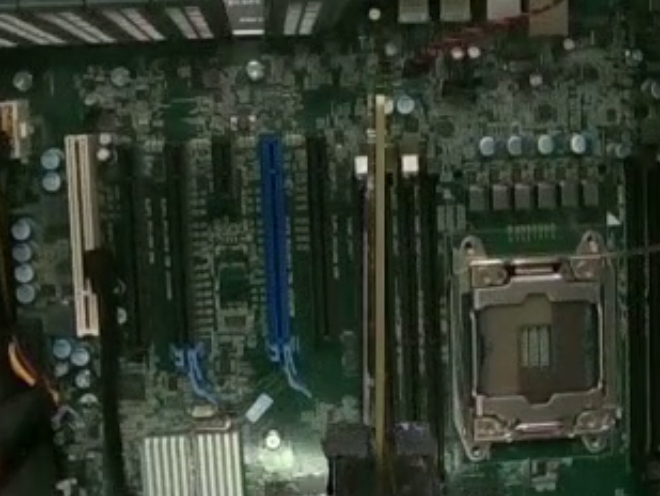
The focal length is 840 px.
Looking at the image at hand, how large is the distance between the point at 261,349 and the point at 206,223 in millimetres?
61

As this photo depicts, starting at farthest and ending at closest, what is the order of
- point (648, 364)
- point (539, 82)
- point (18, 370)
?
1. point (648, 364)
2. point (539, 82)
3. point (18, 370)

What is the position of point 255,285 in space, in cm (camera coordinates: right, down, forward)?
(-3.3, 1.6, 37.6)

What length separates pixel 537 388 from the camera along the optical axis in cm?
38.7

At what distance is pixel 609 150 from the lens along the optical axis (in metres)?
0.380

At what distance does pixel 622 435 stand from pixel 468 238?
0.388ft

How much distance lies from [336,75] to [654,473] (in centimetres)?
22.6

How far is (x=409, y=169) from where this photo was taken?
35.6 centimetres

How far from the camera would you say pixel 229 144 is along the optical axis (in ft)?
1.196

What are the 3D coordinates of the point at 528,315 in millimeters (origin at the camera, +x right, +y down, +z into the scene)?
(90, 30, 383)

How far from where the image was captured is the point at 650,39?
0.376 m

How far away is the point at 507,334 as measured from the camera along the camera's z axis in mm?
384

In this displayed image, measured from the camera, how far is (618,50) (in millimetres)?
375

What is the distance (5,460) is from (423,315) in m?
0.182

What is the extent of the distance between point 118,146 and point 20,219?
5.4 cm

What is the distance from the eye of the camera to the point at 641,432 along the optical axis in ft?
1.292

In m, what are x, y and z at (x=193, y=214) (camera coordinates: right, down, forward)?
(-0.060, -0.015, 0.370)

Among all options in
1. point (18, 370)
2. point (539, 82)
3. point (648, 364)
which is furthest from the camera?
point (648, 364)

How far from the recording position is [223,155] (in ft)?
1.195

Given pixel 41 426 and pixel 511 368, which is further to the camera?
pixel 511 368

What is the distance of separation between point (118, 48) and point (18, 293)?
0.375ft

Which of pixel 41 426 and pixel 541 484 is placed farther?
pixel 541 484

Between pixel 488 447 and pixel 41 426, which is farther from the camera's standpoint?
pixel 488 447
